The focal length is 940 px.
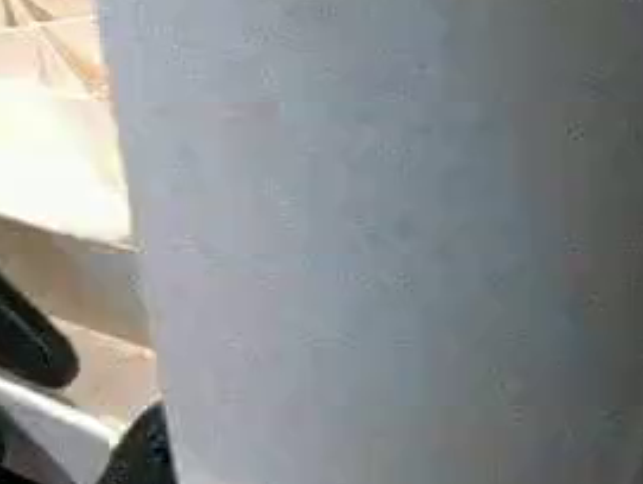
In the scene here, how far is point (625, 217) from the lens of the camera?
0.04 metres

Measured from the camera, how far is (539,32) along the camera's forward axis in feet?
0.13

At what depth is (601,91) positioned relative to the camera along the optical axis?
0.04 metres

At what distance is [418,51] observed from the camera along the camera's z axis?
40mm

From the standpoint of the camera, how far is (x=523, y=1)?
0.126ft

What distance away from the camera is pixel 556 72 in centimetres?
3.9
